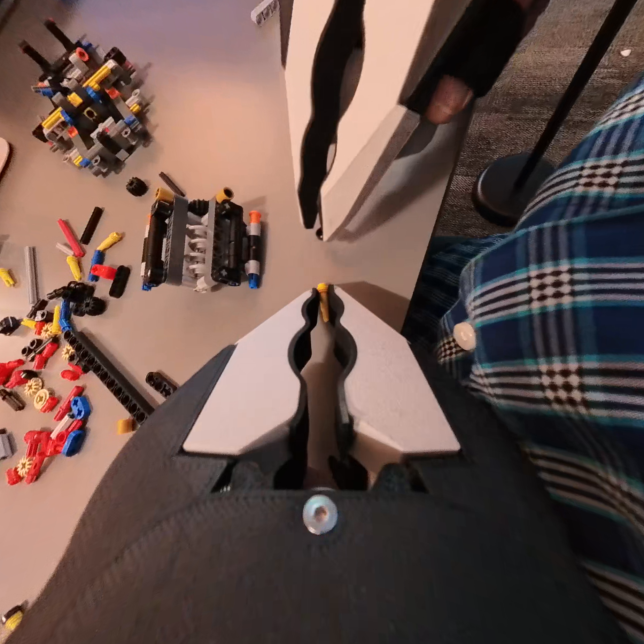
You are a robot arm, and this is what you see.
How far away does the larger multicoloured assembly at pixel [89, 105] sit from the point where this was shot?
22.6 cm
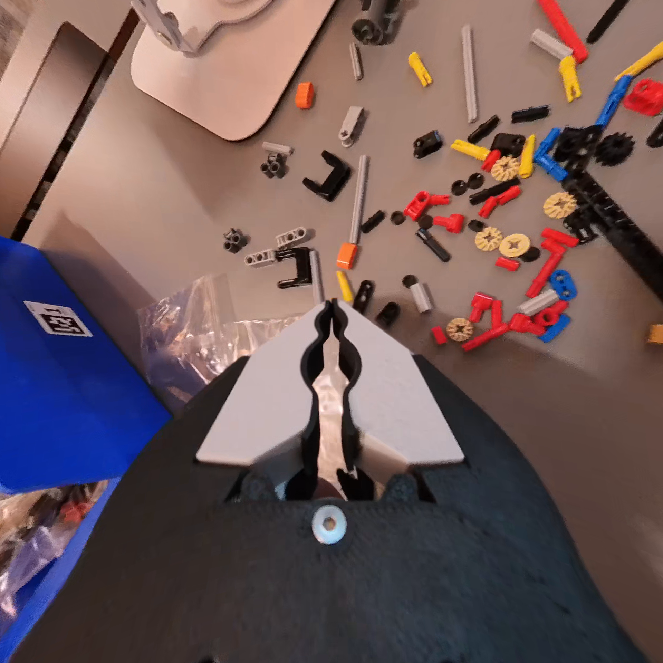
How far away does the grey table at pixel [161, 201] sit from the point where this was shot?
23.3 cm
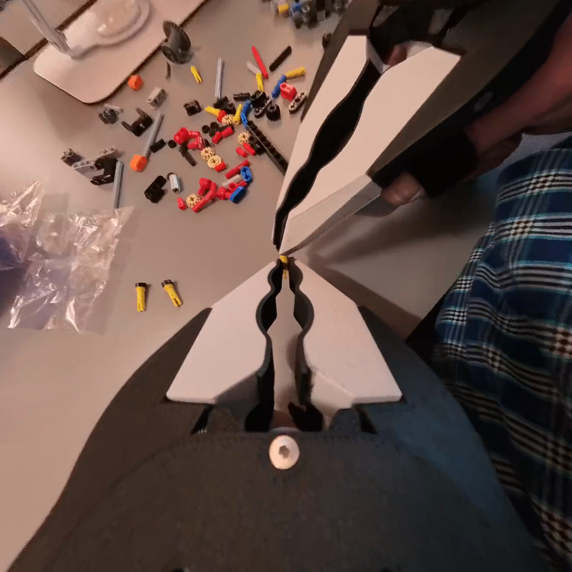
How far away does the plastic bag at pixel [58, 247] sit from the point where this was shot?
22.0 cm
